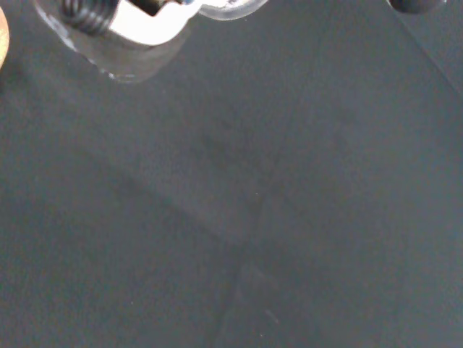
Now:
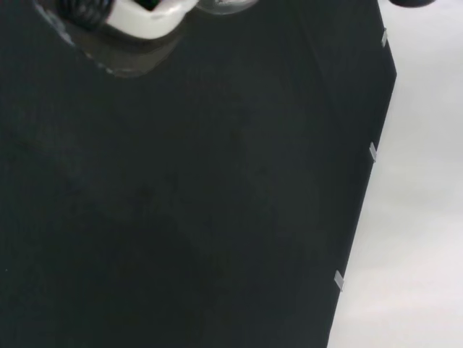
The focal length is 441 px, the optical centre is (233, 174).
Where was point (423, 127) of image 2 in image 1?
out of view
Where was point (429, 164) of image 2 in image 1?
out of view
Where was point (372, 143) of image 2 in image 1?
out of view
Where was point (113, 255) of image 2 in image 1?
[233, 279]
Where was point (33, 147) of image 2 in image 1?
[137, 182]
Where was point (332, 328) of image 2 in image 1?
out of view
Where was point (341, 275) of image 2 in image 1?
out of view
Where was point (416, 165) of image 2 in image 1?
out of view
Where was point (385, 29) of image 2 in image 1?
out of view
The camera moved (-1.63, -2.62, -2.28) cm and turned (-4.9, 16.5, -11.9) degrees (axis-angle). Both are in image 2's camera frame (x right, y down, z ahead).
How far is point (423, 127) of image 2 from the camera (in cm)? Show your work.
In image 1: out of view, so can't triangulate
Estimated depth ≈ 91.5 cm
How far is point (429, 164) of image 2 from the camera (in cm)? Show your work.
In image 1: out of view, so can't triangulate
Estimated depth ≈ 86.6 cm
